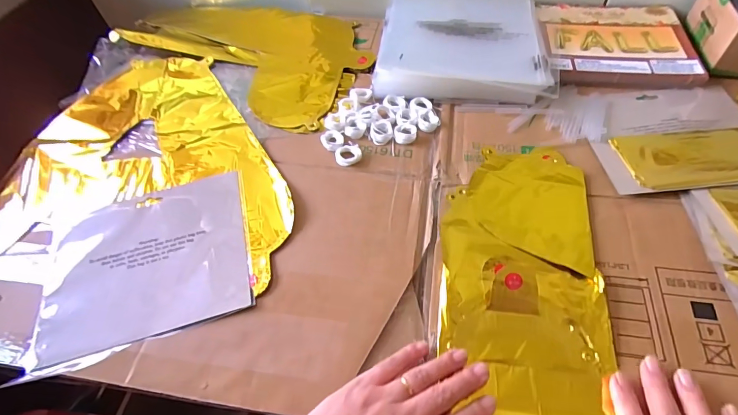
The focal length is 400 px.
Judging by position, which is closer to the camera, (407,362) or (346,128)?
(407,362)

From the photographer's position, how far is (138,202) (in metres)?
0.46

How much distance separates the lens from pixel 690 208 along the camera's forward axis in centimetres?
38.3

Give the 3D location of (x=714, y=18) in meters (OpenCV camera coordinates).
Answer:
(0.449, -0.246, 0.497)

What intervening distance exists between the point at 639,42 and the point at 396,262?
46.0 cm

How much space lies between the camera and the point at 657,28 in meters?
0.54

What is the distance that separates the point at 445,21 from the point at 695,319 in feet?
1.57

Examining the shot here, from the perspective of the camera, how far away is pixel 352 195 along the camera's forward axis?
434 mm

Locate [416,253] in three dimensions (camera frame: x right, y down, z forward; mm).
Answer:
(47, 45, 391)

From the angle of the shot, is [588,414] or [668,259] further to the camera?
[668,259]

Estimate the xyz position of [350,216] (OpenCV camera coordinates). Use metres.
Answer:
(-0.019, 0.009, 0.417)

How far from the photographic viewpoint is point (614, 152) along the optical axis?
1.416 ft

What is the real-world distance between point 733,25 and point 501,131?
1.005ft

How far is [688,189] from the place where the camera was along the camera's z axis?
39.1 cm

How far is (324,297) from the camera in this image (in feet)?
1.20

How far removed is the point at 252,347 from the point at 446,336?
170 millimetres

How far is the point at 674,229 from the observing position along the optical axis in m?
0.38

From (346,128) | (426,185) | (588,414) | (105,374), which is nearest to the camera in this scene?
(588,414)

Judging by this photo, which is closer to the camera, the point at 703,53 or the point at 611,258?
the point at 611,258

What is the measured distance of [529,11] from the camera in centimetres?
57.8

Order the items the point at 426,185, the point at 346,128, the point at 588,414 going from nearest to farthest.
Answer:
the point at 588,414 → the point at 426,185 → the point at 346,128

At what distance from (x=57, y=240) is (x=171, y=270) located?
163mm

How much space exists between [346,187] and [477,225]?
14.7cm
